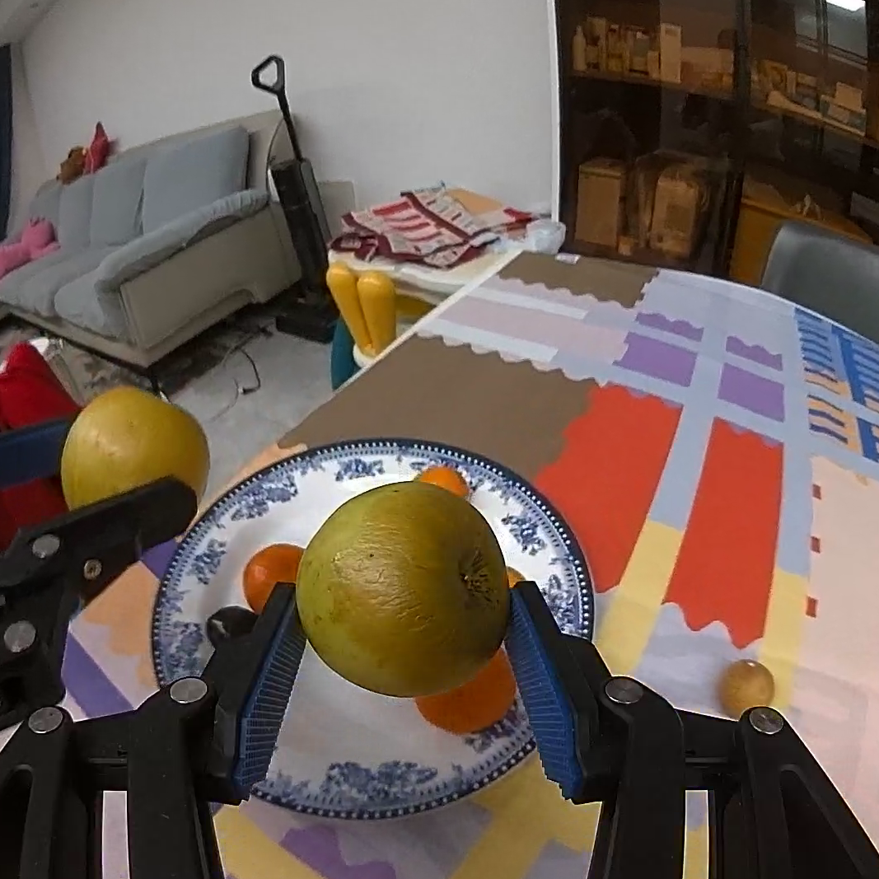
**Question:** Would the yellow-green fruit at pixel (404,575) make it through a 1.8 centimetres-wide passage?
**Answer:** No.

